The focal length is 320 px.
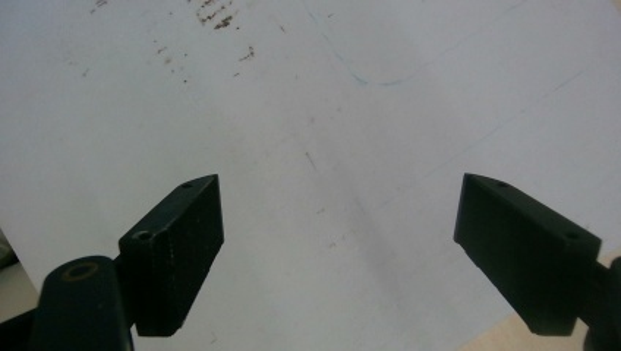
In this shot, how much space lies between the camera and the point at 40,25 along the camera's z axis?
10.17 inches

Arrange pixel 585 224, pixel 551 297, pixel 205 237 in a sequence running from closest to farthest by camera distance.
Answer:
pixel 551 297 < pixel 205 237 < pixel 585 224

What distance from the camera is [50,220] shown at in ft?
0.827

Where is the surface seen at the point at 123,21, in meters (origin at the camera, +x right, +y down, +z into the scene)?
(-0.151, -0.125, 0.256)

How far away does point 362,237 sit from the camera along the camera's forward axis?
0.245m

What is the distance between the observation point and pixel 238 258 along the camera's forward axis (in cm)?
24.7

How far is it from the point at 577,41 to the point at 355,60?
0.174m

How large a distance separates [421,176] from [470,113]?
6.3 centimetres

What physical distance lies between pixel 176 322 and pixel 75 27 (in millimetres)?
290

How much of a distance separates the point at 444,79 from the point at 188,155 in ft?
0.689

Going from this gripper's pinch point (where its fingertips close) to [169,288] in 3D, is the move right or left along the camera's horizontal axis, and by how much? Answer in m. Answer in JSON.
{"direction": "left", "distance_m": 0.040}

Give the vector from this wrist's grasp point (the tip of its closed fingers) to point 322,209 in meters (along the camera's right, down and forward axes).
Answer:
(0.001, 0.020, 0.134)

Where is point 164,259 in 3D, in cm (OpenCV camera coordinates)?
(-3.1, 1.8, 6.9)

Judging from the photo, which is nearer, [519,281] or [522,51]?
[519,281]

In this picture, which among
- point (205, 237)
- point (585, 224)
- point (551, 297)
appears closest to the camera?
point (551, 297)

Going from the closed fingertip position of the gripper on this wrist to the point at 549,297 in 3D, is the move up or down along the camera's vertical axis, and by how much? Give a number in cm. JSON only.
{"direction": "down", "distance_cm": 1.9}

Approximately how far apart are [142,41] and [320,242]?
0.703 feet

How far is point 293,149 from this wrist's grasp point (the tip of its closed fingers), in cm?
14.1

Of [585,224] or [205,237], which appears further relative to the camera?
[585,224]

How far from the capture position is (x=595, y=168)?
0.242m

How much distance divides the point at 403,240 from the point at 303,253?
0.253 feet

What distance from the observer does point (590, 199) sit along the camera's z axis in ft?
0.790

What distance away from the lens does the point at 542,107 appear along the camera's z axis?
0.804 feet

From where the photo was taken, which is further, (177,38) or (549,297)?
(177,38)

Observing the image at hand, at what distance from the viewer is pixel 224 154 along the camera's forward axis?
9.85 inches

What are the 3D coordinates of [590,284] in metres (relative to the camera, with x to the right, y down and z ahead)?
(0.057, 0.022, 0.064)

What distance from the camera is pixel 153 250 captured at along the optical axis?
6.6cm
